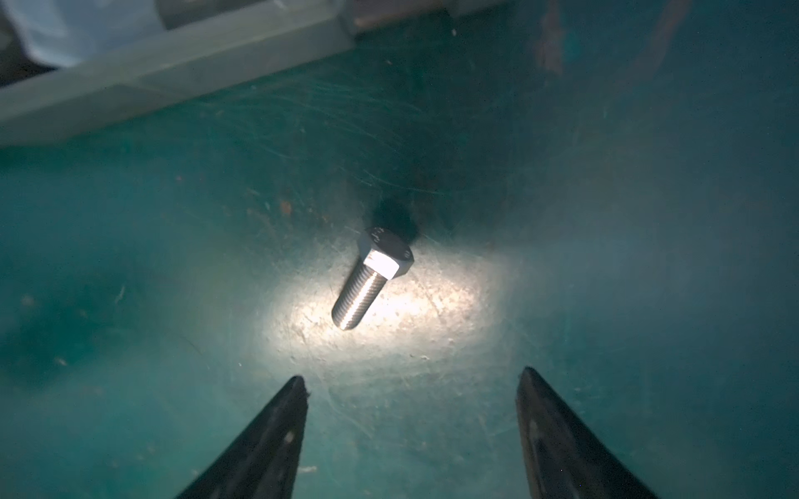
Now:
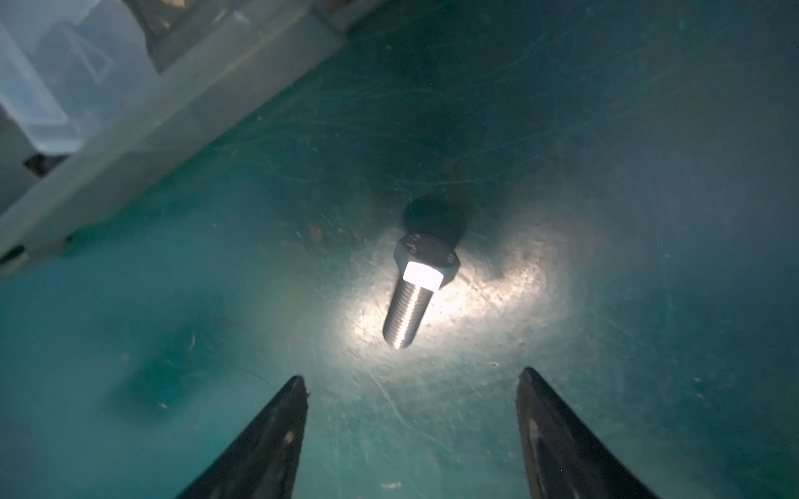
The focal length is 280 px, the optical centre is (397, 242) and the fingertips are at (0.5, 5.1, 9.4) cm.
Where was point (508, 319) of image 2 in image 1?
[444, 319]
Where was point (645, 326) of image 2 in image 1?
[547, 341]
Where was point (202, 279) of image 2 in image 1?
[149, 229]
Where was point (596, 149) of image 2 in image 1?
[535, 190]
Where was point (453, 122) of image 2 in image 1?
[430, 140]
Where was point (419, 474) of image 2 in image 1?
[336, 458]
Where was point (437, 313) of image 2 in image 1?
[383, 304]
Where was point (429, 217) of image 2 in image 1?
[393, 216]
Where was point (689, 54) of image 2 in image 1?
[610, 134]
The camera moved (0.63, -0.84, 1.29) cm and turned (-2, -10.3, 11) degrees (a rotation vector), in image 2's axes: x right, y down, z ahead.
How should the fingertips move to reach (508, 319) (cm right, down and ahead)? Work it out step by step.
Match in image 1: (444, 319)
Lens distortion: small
With the camera's turn undone = (444, 319) rotated by (2, 10.3, -11) degrees = (511, 297)
Disparity in y = 297 - 319 = -22 px
Pixels from centre = 297 - 242 = 55 px
Depth = (focal length * move down - pixels from centre * move ahead) / disparity = (280 * (-0.84) - 55 * 1.29) / (-22) = (-235.2 - 70.95) / (-22) = -306.15 / (-22) = 13.9 cm
Right of the camera: about 5.5 cm
Down from the camera: about 3.6 cm
From the fingertips = (right, down, depth) - fingertips = (5.5, 3.6, 13.9) - (0.5, 5.1, 9.4) = (5.0, -1.5, 4.5) cm
Between the fingers? no
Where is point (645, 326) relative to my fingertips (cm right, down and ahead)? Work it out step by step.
Match in image 1: (547, 341)
Lens distortion: small, but non-square pixels can throw off triangulation
Depth by eye: about 12.2 cm
Right of the camera: about 10.8 cm
Down from the camera: about 3.5 cm
From the fingertips = (right, down, depth) - fingertips = (10.8, 3.5, 12.2) - (0.5, 5.1, 9.4) = (10.3, -1.6, 2.8) cm
Between the fingers? no
